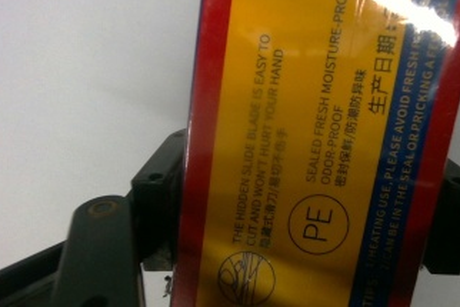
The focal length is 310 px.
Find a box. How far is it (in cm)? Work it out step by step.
Location: (335, 46)
Edge pixels: (190, 121), (448, 146)
Apparent span = sqrt((448 - 190)^2 + (146 - 121)^2) = 259 px
Real span: about 5.0 cm
Distance = focal length * real span / apparent span = 310 * 5.0 / 259 = 6.0 cm
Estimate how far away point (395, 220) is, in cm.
6.2
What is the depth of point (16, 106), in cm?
13.1
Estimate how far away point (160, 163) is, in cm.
7.8
